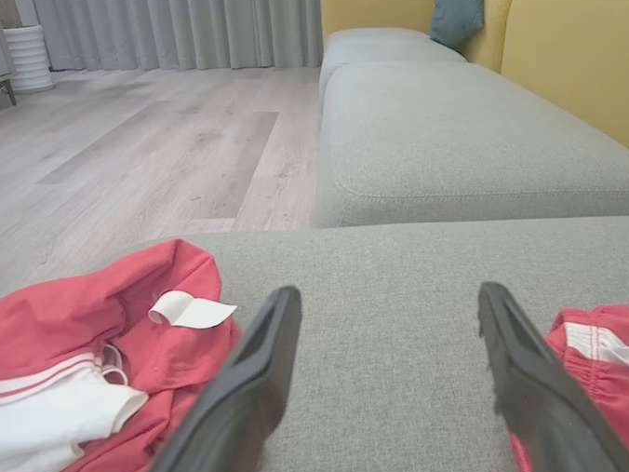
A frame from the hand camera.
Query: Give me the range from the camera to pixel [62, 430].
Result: 23.3 centimeters.
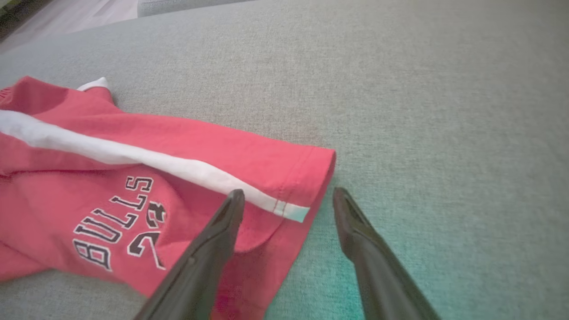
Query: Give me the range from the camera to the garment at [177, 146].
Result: 14.2 centimeters.
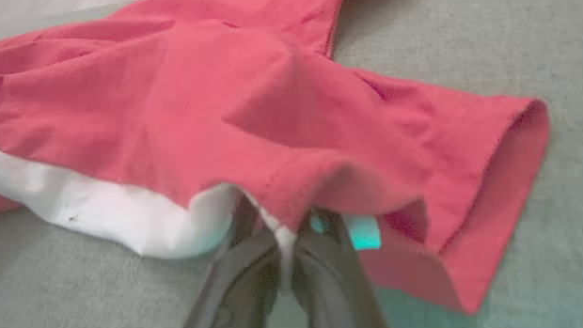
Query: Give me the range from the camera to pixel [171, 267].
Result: 17.1 centimeters.
